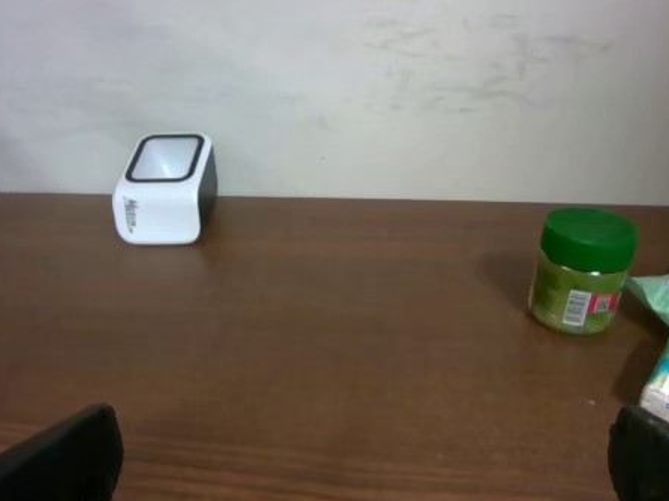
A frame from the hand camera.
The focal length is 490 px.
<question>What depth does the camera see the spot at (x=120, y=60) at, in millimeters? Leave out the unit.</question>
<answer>588</answer>
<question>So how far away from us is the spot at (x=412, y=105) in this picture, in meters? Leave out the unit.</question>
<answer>0.573</answer>
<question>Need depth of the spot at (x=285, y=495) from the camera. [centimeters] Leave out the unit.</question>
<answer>27.1</answer>
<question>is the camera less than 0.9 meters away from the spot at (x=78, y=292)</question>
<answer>Yes.</answer>
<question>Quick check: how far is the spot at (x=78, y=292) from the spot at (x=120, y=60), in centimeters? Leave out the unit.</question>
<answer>29.3</answer>
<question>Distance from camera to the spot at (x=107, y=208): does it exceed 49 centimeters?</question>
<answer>Yes.</answer>
